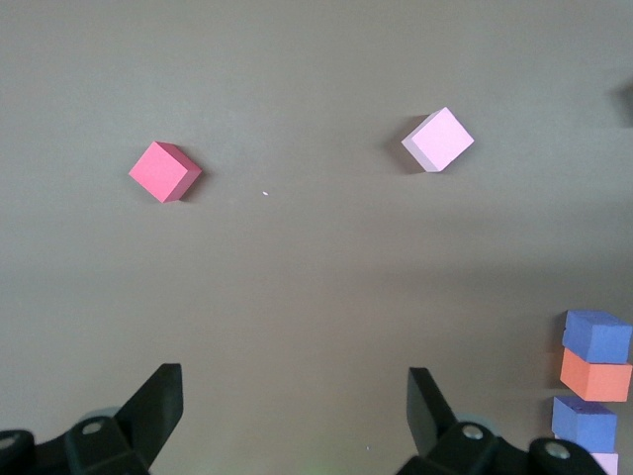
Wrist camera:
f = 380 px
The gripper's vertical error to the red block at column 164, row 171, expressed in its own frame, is 12.6 centimetres up.
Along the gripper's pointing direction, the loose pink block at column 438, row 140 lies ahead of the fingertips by 35.2 centimetres.
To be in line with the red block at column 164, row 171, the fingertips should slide 20.2 centimetres left.
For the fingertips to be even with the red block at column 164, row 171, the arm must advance 36.9 centimetres.
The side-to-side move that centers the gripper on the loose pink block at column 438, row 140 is 16.6 centimetres right.
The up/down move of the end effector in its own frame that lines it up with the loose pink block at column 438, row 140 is 16.5 centimetres up.
